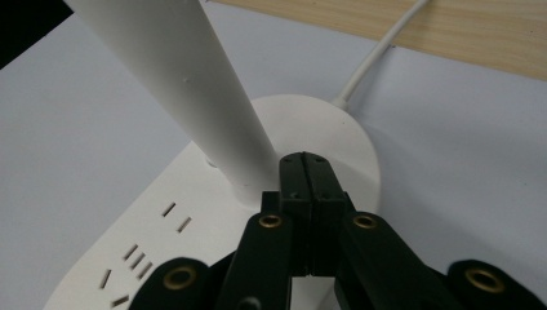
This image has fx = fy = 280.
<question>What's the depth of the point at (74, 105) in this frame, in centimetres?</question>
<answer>26.2 cm.</answer>
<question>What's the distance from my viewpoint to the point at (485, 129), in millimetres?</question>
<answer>138 mm.</answer>
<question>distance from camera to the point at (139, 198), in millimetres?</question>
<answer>140 mm.</answer>
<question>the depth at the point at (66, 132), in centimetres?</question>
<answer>24.3 cm.</answer>
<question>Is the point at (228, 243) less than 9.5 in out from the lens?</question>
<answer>Yes.</answer>
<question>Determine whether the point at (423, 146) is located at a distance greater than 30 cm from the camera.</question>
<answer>No.</answer>
